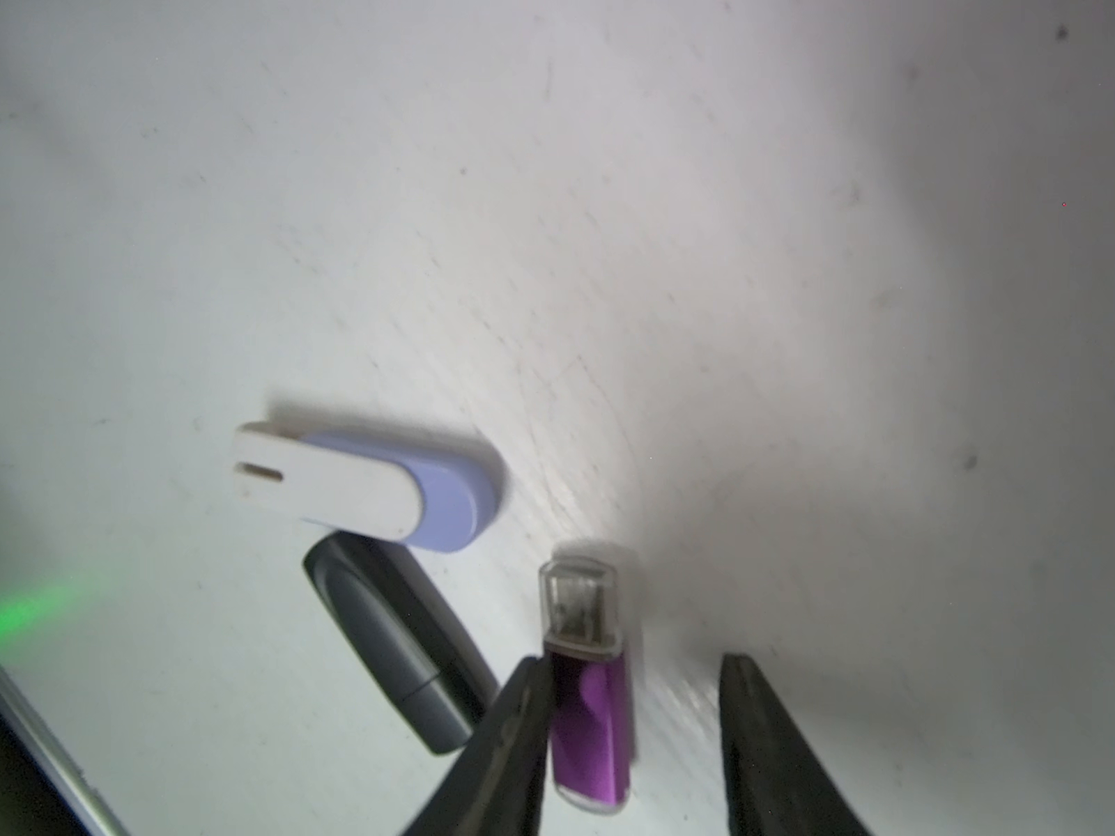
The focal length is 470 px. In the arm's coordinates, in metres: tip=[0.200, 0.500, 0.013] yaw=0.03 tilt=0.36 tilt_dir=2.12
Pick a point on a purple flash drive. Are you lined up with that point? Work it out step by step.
Purple flash drive: pixel (579, 584)
Spot straight below the gripper: (627, 683)
Offset right in the image ≈ -0.008 m
Offset up in the image ≈ 0.021 m
Image right, in the arm's axes = (cos(yaw), sin(yaw)) = (cos(0.03), sin(0.03)) = (1.000, 0.030)
Image up, in the arm's axes = (-sin(yaw), cos(yaw)) = (-0.030, 1.000)
Move = offset right · image right + offset up · image up = -0.008 · (1.000, 0.030) + 0.021 · (-0.030, 1.000) = (-0.009, 0.021) m
Goal = tip + move = (0.200, 0.500) + (-0.009, 0.021) = (0.191, 0.521) m
Distance to move = √((-0.009)² + 0.021²) = 0.023 m
Lined up (within 0.02 m)? 0.023 ≥ 0.02, so no
